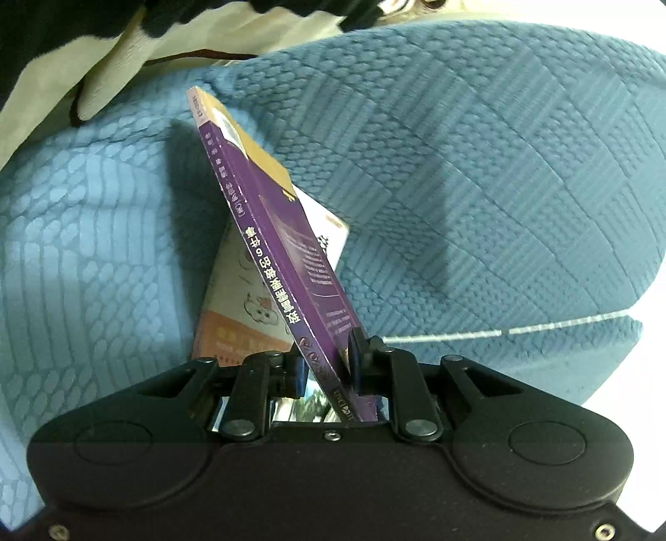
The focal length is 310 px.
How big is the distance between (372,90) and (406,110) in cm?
3.4

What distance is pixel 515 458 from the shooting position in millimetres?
47

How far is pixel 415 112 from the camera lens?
23.7cm

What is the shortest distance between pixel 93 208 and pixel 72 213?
0.049 feet

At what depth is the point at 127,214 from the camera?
16.0 cm

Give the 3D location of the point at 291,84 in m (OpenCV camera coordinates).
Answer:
(-0.036, -0.159, 0.229)

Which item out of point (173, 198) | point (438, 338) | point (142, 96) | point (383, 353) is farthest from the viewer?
point (438, 338)

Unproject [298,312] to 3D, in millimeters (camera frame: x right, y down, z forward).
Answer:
(-14, 15, 123)

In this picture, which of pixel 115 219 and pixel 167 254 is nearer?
pixel 115 219

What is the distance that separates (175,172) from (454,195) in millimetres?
252

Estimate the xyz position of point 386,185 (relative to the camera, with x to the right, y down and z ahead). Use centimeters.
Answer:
(5.2, -8.7, 30.2)

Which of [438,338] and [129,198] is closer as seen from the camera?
[129,198]

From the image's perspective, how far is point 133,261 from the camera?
0.553ft

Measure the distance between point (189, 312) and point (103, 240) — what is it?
0.307ft

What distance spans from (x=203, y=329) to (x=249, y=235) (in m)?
0.13

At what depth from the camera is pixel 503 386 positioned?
0.08 m

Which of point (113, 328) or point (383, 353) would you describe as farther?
point (113, 328)

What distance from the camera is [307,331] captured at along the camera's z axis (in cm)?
12.3

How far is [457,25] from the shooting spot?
0.589ft

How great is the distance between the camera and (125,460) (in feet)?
0.14

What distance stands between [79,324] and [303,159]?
0.25 meters

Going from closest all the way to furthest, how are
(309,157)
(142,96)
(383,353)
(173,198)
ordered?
(383,353) → (142,96) → (173,198) → (309,157)

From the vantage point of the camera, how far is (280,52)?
0.683 ft
